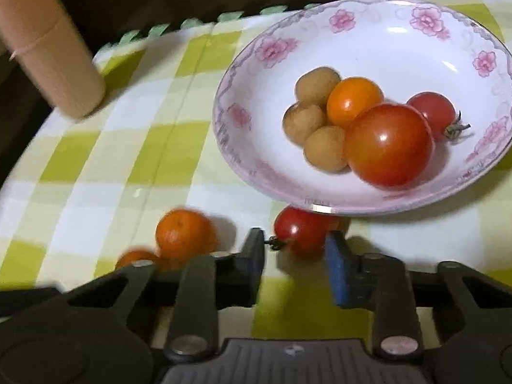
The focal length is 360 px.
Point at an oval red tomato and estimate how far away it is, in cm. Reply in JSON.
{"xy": [387, 144], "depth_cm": 15.5}
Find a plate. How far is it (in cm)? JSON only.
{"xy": [411, 46], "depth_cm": 24.0}
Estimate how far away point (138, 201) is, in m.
0.225
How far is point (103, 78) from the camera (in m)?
0.310
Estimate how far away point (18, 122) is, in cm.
31.9
